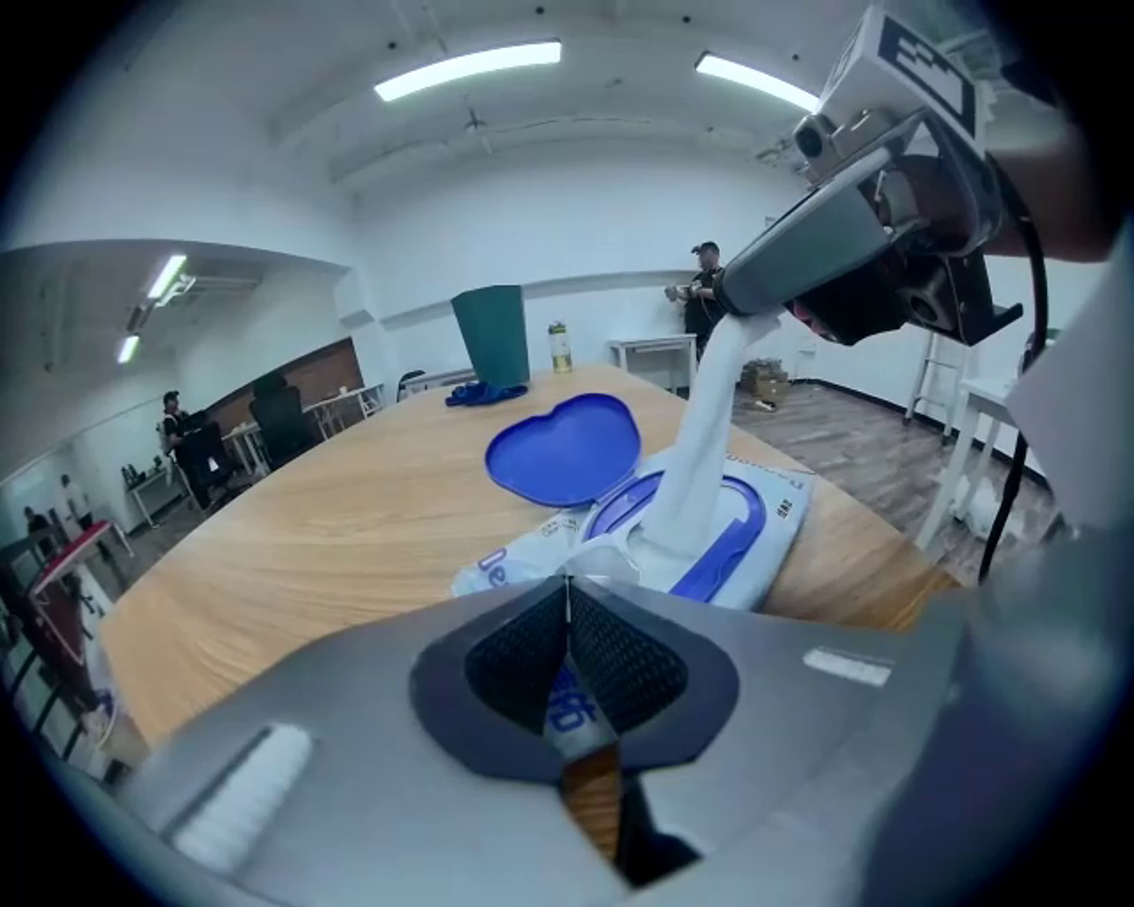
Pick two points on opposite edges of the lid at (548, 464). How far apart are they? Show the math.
Physical size ≈ 9.5 cm
Edges: (502, 486), (634, 426)
Size in pixels = √((634 − 502)² + (486 − 426)²) = 145 px
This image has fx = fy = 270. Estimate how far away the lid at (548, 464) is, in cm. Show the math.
Depth = focal length × physical size / size in pixels = 270 × 9.5 / 145 = 17.7 cm
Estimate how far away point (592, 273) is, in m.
2.527
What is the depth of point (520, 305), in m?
0.721
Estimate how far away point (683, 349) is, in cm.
283.6
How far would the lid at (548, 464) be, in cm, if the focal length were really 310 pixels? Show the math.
Depth = focal length × physical size / size in pixels = 310 × 9.5 / 145 = 20.3 cm
